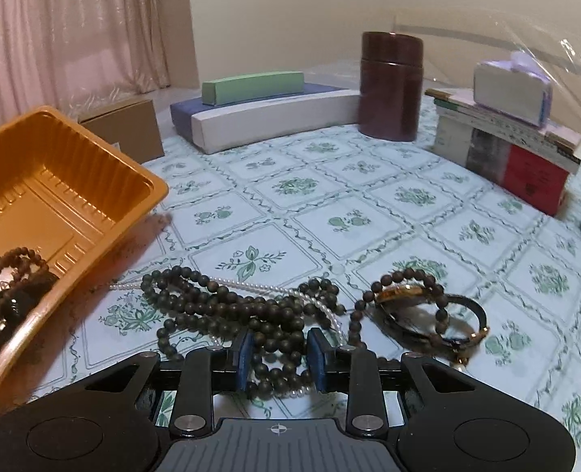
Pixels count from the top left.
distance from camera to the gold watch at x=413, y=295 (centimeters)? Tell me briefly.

Roughly 16.8 cm from the viewpoint.

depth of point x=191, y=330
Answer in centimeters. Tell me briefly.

That's 17.7 cm.

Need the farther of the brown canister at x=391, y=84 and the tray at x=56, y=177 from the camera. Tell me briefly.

The brown canister, by depth.

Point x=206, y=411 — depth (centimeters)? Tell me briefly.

It's about 5.7 cm away.

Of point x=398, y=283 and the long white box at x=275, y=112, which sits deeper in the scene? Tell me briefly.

Looks like the long white box at x=275, y=112.

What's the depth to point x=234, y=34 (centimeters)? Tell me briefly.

I'd say 110.8 cm.

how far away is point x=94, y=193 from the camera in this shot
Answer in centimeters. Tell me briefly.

Depth: 27.4 cm.

